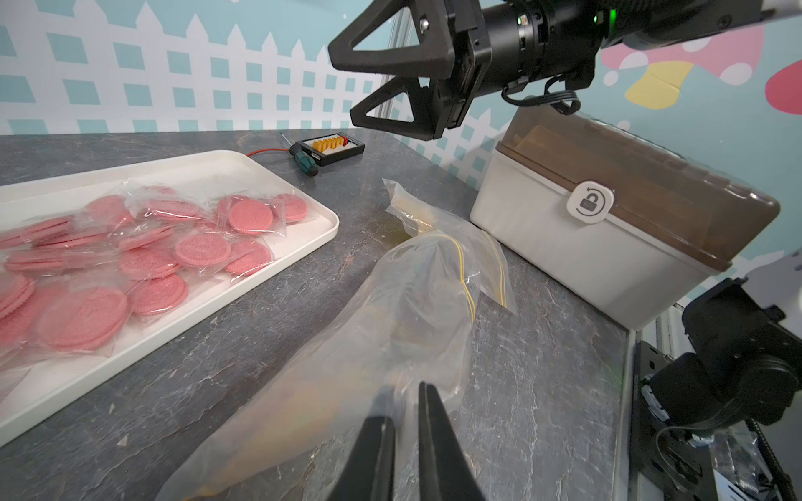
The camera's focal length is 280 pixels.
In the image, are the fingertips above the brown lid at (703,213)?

No.

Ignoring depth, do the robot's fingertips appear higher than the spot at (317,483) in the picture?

Yes.

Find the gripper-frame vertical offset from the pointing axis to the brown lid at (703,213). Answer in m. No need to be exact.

The gripper's vertical error to the brown lid at (703,213), expressed in its own frame, is 0.03m down.

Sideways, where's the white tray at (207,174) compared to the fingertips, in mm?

To be in line with the white tray at (207,174), the fingertips should slide 277mm left.

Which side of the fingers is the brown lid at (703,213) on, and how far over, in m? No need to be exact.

The horizontal offset in the image from the tool tip to the brown lid at (703,213) is 0.35m right.

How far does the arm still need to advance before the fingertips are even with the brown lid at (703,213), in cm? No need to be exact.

The forward offset of the brown lid at (703,213) from the gripper's fingertips along the gripper's pointing direction is 25cm.

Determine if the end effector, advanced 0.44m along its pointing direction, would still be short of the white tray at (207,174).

No

